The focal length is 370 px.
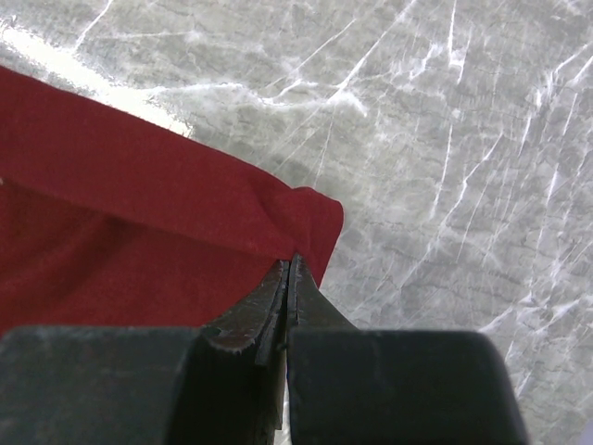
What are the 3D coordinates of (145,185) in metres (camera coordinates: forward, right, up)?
(0.189, -0.083, 0.018)

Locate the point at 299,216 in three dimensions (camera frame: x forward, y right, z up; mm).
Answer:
(190, -2, 2)

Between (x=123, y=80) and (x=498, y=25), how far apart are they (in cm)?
21.7

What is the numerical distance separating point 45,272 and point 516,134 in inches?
11.10

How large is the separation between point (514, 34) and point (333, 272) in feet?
0.587

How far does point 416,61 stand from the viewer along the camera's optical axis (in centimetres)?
21.1

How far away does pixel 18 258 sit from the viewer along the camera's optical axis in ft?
0.631

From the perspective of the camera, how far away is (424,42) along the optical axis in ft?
0.691

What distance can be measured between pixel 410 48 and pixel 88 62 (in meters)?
0.178

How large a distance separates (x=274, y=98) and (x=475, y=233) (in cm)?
14.5

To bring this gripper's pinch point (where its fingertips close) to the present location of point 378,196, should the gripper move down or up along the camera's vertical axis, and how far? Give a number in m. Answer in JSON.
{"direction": "up", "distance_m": 0.033}

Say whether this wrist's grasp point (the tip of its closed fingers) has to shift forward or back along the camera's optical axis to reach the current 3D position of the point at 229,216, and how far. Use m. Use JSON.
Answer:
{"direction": "forward", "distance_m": 0.039}

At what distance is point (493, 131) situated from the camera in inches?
8.65

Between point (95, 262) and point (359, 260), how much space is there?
5.82 inches

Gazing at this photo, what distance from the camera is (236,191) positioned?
187 millimetres

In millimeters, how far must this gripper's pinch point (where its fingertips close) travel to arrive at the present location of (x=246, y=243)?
47

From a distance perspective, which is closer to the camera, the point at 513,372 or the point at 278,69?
the point at 278,69

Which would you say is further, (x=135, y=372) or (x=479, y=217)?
(x=479, y=217)

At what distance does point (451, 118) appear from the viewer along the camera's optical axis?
0.216m

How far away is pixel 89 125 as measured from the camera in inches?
7.31

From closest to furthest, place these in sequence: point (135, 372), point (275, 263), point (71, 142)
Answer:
point (135, 372), point (275, 263), point (71, 142)

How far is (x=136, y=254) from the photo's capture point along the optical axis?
0.198 meters

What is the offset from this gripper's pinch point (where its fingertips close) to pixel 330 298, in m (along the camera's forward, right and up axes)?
(0.068, 0.021, -0.028)

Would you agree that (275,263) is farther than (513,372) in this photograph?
No

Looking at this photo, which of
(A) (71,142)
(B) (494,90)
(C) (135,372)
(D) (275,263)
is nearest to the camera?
(C) (135,372)

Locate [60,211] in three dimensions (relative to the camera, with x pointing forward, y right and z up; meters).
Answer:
(0.192, -0.129, 0.005)

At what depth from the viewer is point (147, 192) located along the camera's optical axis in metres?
0.189
